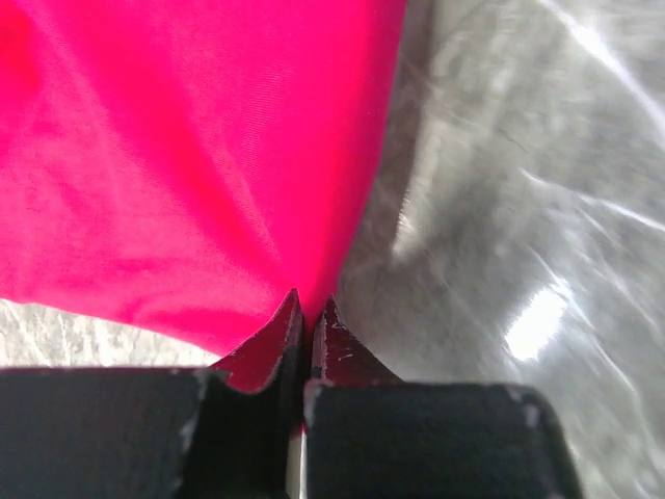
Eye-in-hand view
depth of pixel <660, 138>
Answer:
12.0 centimetres
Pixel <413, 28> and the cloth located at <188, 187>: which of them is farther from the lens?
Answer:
the cloth located at <188, 187>
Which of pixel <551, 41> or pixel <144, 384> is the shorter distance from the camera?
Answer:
pixel <144, 384>
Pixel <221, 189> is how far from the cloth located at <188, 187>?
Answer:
1.5 centimetres
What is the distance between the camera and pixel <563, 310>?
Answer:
13.5 centimetres
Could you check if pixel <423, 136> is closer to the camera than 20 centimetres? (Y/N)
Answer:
Y
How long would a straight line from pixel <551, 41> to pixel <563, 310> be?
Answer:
8.7 centimetres
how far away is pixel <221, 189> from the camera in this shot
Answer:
16.9 centimetres
